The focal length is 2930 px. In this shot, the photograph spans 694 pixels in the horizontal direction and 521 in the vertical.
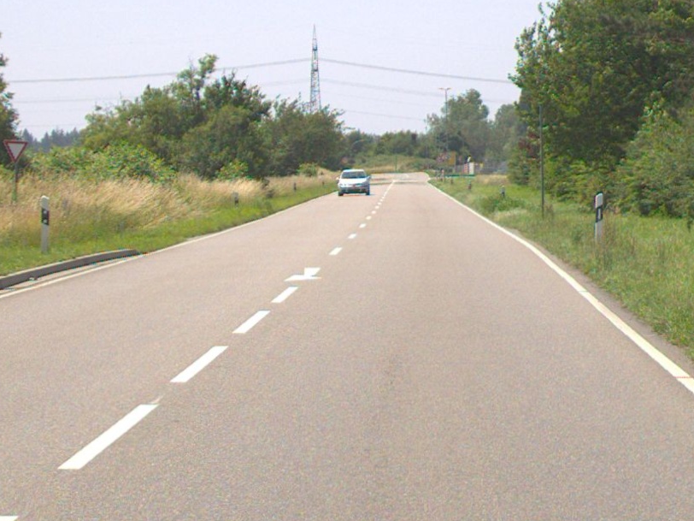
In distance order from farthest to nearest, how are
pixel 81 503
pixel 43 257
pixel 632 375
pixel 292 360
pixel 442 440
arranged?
pixel 43 257 > pixel 292 360 > pixel 632 375 > pixel 442 440 > pixel 81 503

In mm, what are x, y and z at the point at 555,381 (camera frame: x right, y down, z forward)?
(1470, 845, 20553)

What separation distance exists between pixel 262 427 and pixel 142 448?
150 centimetres

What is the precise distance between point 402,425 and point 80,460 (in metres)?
2.55

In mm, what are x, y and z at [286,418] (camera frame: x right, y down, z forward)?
(-358, 942, 17612)

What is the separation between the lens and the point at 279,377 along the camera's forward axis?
20963 millimetres

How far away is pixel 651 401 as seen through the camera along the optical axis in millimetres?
18742

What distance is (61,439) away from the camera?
1655cm

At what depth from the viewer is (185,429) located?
55.8ft

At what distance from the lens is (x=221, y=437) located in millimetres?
16494

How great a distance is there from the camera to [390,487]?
45.5 feet

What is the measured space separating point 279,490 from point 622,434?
10.6 feet

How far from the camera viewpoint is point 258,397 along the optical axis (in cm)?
1929

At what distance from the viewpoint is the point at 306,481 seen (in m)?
14.2

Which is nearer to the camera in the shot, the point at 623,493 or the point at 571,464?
the point at 623,493

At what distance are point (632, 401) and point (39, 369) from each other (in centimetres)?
549

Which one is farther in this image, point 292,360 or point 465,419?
point 292,360

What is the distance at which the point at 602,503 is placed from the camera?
13135mm

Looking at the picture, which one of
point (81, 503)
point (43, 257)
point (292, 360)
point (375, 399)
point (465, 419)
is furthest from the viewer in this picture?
point (43, 257)

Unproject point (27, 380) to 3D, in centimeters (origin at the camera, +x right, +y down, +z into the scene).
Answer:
(-231, 86, 2134)

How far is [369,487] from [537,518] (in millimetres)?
1415

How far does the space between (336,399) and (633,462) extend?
434 centimetres

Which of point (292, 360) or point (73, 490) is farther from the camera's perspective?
point (292, 360)
